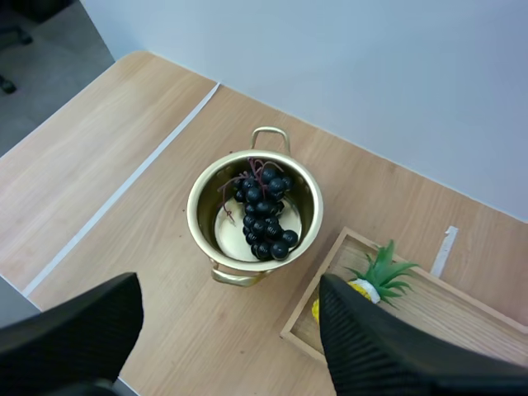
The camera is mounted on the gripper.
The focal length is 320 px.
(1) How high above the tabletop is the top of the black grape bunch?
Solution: 3.2 inches
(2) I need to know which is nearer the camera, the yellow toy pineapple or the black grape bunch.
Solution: the yellow toy pineapple
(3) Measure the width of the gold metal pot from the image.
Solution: 6.4 inches
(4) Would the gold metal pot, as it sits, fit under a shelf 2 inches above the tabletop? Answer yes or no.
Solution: no
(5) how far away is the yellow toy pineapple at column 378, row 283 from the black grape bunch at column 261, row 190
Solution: 7.1 inches
